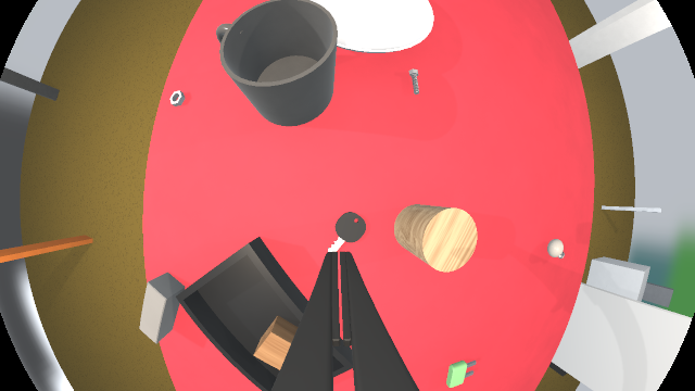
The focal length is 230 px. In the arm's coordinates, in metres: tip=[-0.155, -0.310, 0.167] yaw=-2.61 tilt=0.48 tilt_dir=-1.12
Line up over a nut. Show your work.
Nut: pixel (175, 98)
Spot straight below the gripper: (332, 221)
Offset right in the picture ≈ -0.183 m
Offset up in the picture ≈ 0.141 m
Picture right, in the arm's axes = (cos(yaw), sin(yaw)) = (cos(-2.61), sin(-2.61)) = (-0.862, -0.507)
Picture up, in the arm's axes = (-sin(yaw), cos(yaw)) = (0.507, -0.862)
Move = offset right × picture right + offset up × picture up = -0.183 × (-0.862, -0.507) + 0.141 × (0.507, -0.862) = (0.229, -0.029) m
Goal = tip + move = (-0.155, -0.310) + (0.229, -0.029) = (0.074, -0.339) m
Distance to move = √(0.229² + (-0.029)²) = 0.231 m
Lined up to begin with (within 0.02 m)? 0.231 ≥ 0.02, so no
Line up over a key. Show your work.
Key: pixel (348, 229)
Spot straight below the gripper: (332, 221)
Offset right in the picture ≈ 0.015 m
Offset up in the picture ≈ -0.009 m
Picture right, in the arm's axes = (cos(yaw), sin(yaw)) = (cos(-2.61), sin(-2.61)) = (-0.862, -0.507)
Picture up, in the arm's axes = (-sin(yaw), cos(yaw)) = (0.507, -0.862)
Move = offset right × picture right + offset up × picture up = 0.015 × (-0.862, -0.507) + (-0.009) × (0.507, -0.862) = (-0.017, 0.000) m
Goal = tip + move = (-0.155, -0.310) + (-0.017, 0.000) = (-0.172, -0.310) m
Distance to move = √((-0.017)² + 0.000²) = 0.017 m
Lined up to begin with (within 0.02 m)? 0.017 < 0.02, so yes
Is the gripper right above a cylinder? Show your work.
Cylinder: pixel (437, 235)
Spot straight below the gripper: (332, 221)
Offset right in the picture ≈ 0.071 m
Offset up in the picture ≈ -0.006 m
Picture right, in the arm's axes = (cos(yaw), sin(yaw)) = (cos(-2.61), sin(-2.61)) = (-0.862, -0.507)
Picture up, in the arm's axes = (-sin(yaw), cos(yaw)) = (0.507, -0.862)
Move = offset right × picture right + offset up × picture up = 0.071 × (-0.862, -0.507) + (-0.006) × (0.507, -0.862) = (-0.064, -0.031) m
Goal = tip + move = (-0.155, -0.310) + (-0.064, -0.031) = (-0.219, -0.341) m
Distance to move = √((-0.064)² + (-0.031)²) = 0.071 m
Lined up (within 0.02 m)? 0.071 ≥ 0.02, so no
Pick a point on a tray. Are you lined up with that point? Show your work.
Tray: pixel (249, 310)
Spot straight below the gripper: (332, 221)
Offset right in the picture ≈ -0.092 m
Offset up in the picture ≈ -0.094 m
Picture right, in the arm's axes = (cos(yaw), sin(yaw)) = (cos(-2.61), sin(-2.61)) = (-0.862, -0.507)
Picture up, in the arm's axes = (-sin(yaw), cos(yaw)) = (0.507, -0.862)
Move = offset right × picture right + offset up × picture up = -0.092 × (-0.862, -0.507) + (-0.094) × (0.507, -0.862) = (0.032, 0.128) m
Goal = tip + move = (-0.155, -0.310) + (0.032, 0.128) = (-0.123, -0.182) m
Distance to move = √(0.032² + 0.128²) = 0.132 m
Lined up (within 0.02 m)? 0.132 ≥ 0.02, so no
